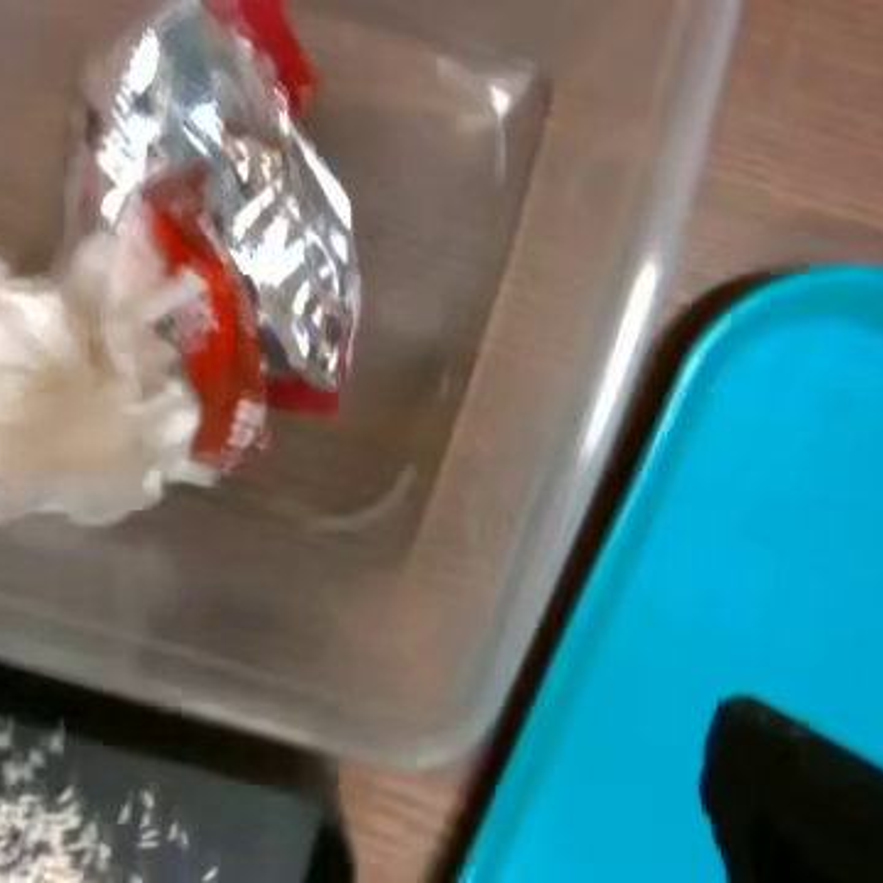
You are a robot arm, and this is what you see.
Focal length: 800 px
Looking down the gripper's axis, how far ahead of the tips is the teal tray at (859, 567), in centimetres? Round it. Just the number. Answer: 14
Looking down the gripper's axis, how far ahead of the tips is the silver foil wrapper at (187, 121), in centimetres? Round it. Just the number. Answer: 15
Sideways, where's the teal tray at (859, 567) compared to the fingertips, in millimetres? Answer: right: 165
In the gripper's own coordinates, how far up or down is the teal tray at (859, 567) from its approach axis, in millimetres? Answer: down: 73
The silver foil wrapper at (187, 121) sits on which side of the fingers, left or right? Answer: left
